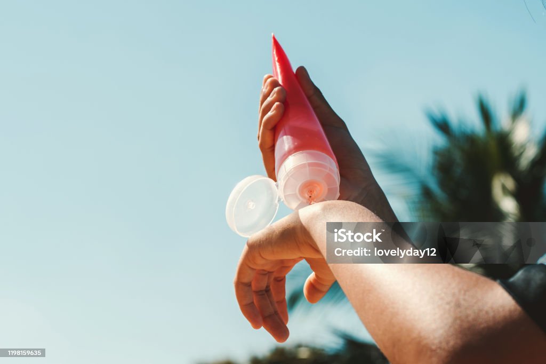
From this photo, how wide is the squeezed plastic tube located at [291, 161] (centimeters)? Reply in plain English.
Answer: The physical width of the squeezed plastic tube located at [291, 161] comes out to 5.0 cm.
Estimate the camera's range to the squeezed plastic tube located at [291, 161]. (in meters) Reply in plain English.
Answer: From the viewpoint of this photo, the squeezed plastic tube located at [291, 161] is 0.615 m away.
